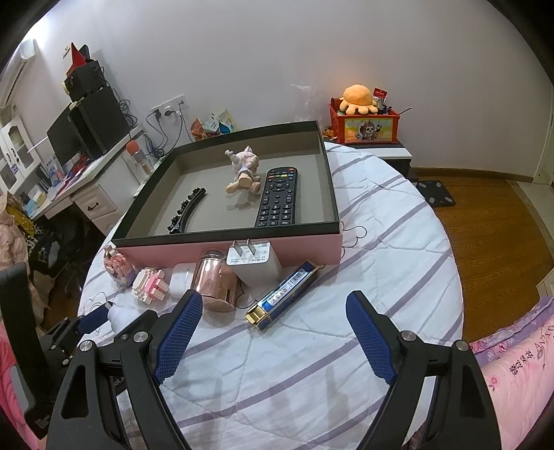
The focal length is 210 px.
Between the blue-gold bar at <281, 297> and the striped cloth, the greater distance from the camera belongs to the blue-gold bar.
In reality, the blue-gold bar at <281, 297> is 2.1 cm wide.
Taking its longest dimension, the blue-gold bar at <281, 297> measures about 8.0 cm.
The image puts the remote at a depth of 24.4 cm.
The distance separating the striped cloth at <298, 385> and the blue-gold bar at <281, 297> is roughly 7.9 cm.
